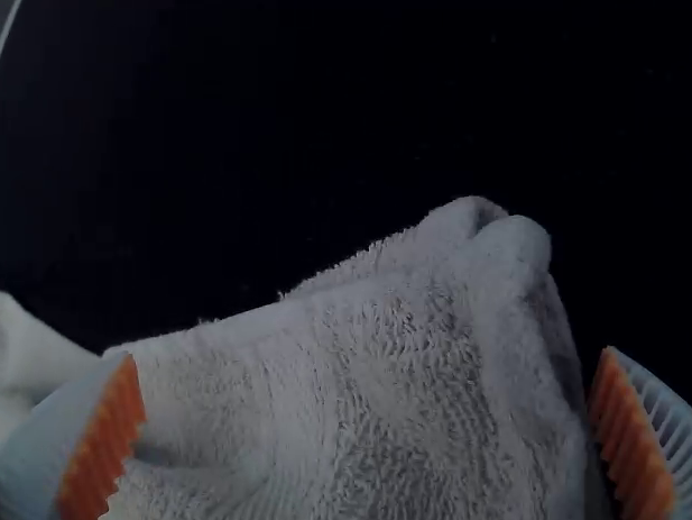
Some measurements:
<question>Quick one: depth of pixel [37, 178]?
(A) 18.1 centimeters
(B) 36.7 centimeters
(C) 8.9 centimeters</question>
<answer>B</answer>
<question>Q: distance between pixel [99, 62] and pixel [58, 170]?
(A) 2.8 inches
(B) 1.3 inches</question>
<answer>A</answer>
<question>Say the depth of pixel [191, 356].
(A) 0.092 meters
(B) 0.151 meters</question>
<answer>B</answer>
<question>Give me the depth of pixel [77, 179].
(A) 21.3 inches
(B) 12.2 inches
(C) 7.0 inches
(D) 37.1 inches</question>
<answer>B</answer>
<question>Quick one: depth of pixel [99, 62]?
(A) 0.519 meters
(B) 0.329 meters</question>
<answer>B</answer>
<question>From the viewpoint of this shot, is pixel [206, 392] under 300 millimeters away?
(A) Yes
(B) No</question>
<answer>A</answer>
